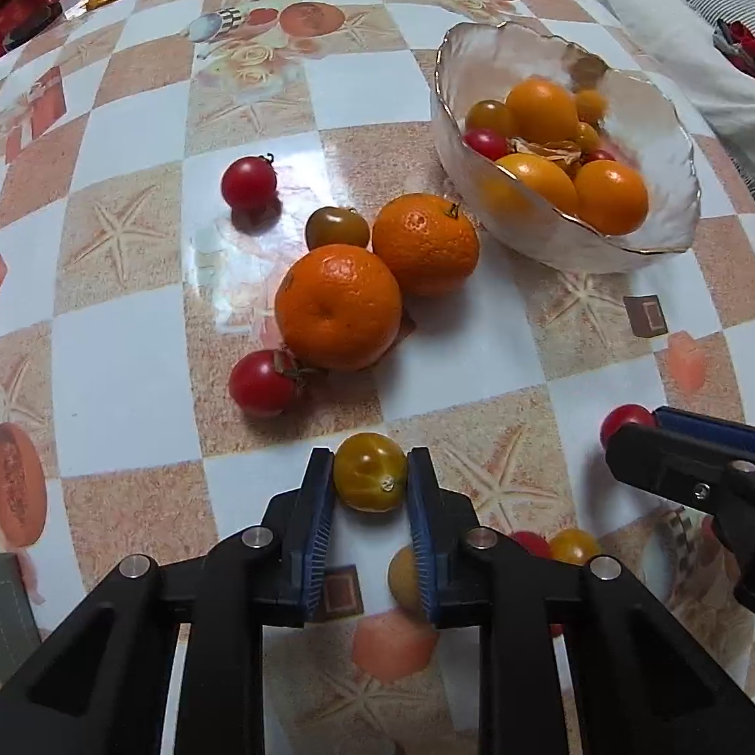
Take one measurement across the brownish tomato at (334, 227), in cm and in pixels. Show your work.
Real size ≈ 2.2 cm
Endpoints: (305, 229), (369, 226)
Apparent size = √((369 − 305)² + (229 − 226)²) = 64 px
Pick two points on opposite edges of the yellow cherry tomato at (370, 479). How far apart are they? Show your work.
Real size ≈ 2.5 cm
Endpoints: (370, 432), (370, 513)
Apparent size = 513 − 432 = 81 px
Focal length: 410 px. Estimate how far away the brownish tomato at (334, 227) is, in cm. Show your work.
Depth = focal length × real size ÷ apparent size = 410 × 2.2 ÷ 64 = 14.1 cm
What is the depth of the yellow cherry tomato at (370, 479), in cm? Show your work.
Depth = focal length × real size ÷ apparent size = 410 × 2.5 ÷ 81 = 12.7 cm
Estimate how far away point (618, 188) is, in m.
0.13
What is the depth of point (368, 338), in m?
0.12
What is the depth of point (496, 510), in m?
0.13
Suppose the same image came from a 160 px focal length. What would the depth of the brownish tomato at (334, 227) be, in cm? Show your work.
Depth = focal length × real size ÷ apparent size = 160 × 2.2 ÷ 64 = 5.5 cm
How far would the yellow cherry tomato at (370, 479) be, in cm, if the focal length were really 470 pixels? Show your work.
Depth = focal length × real size ÷ apparent size = 470 × 2.5 ÷ 81 = 14.5 cm
